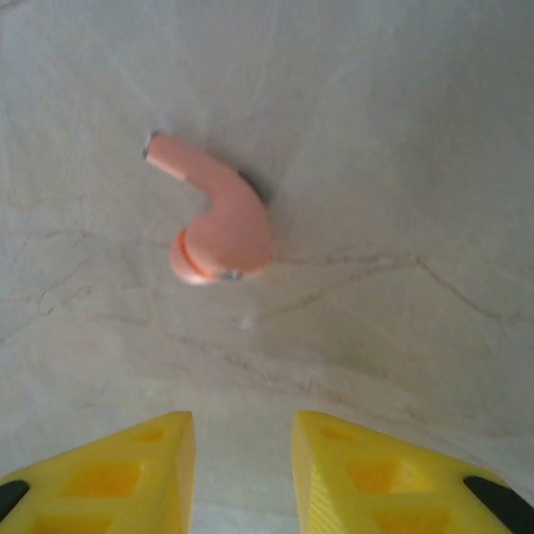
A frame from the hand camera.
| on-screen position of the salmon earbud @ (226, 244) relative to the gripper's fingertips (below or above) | above |
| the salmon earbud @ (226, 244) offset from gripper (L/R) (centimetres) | left by 0.3 |
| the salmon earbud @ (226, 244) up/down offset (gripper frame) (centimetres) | up by 4.1 |
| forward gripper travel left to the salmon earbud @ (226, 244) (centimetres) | 0.5 |
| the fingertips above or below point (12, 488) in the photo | above |
